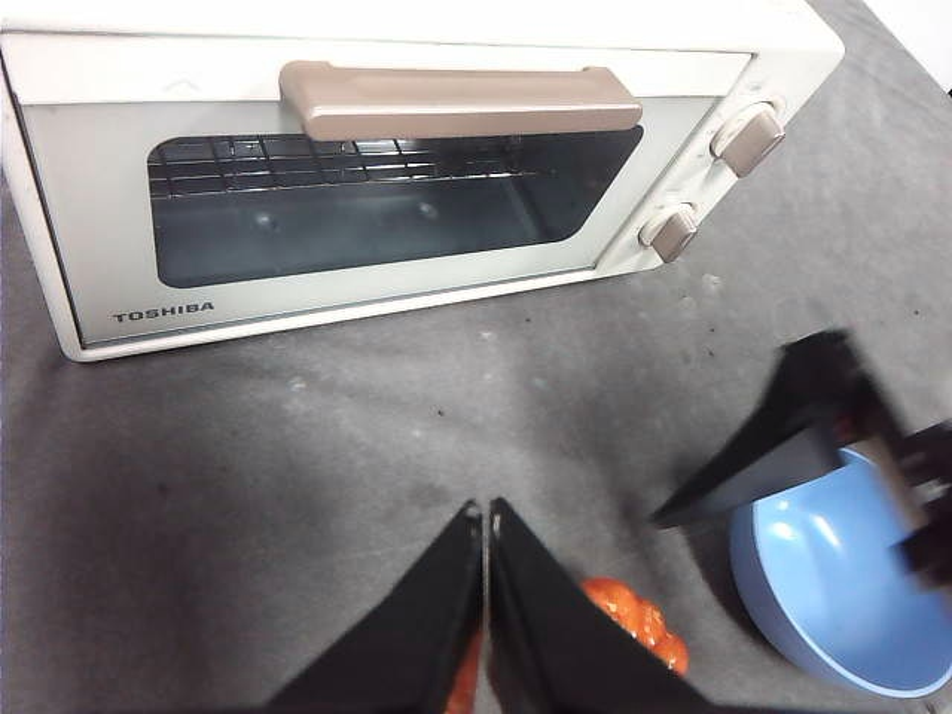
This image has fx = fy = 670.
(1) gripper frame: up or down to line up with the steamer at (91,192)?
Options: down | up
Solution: up
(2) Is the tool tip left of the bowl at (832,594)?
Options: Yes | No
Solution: Yes
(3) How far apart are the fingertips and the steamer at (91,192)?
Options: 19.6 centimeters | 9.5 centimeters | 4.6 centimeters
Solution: 19.6 centimeters
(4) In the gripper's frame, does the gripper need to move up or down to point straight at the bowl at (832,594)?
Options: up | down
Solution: down
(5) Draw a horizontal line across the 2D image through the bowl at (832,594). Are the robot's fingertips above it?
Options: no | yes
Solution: yes
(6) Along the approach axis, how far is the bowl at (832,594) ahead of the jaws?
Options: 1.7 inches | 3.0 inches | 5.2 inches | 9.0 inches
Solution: 9.0 inches
